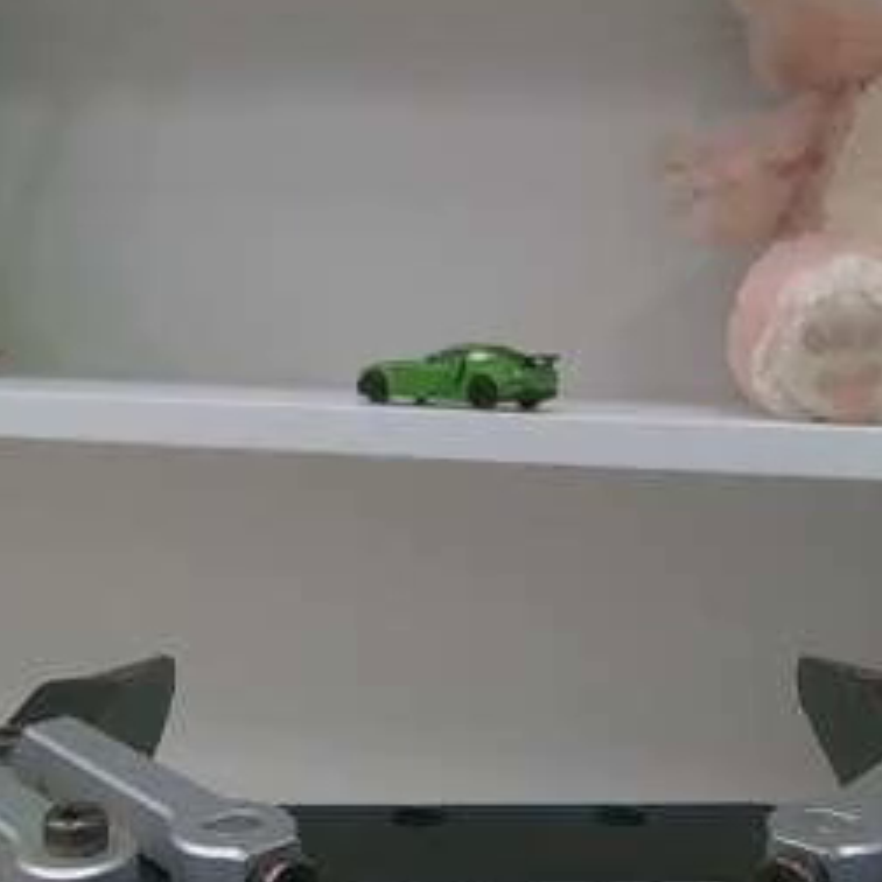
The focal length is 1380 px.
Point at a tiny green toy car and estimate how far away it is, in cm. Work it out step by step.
Pixel: (477, 376)
Edge pixels: (362, 376), (558, 376)
Apparent span = 558 - 362 = 196 px
Physical span ≈ 7.7 cm
Depth = focal length * physical span / apparent span = 1380 * 7.7 / 196 = 54.2 cm
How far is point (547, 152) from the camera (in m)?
0.73
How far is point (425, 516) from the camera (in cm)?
75.2
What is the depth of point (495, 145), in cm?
73.9
